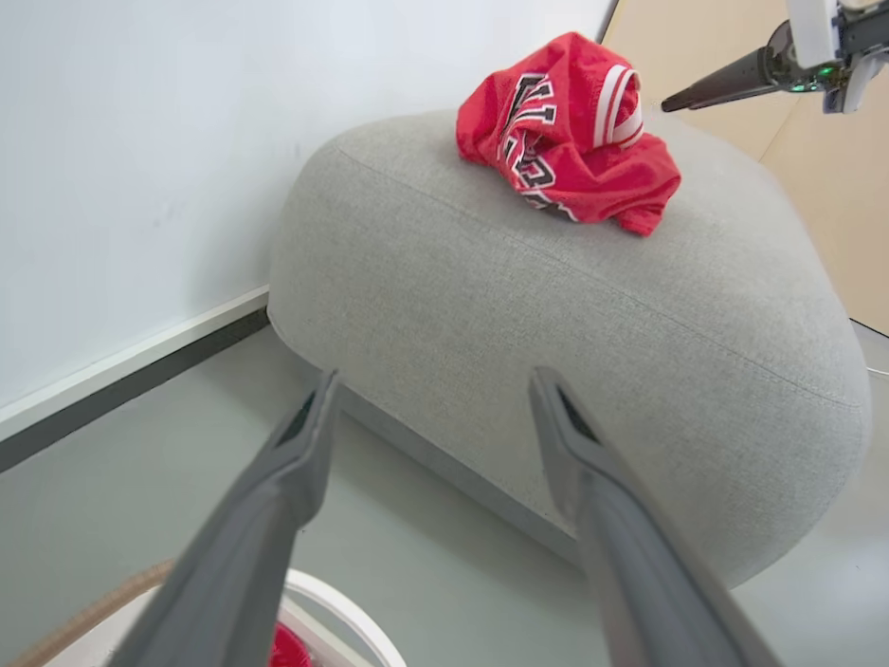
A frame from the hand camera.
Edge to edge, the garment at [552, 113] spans 180 mm.
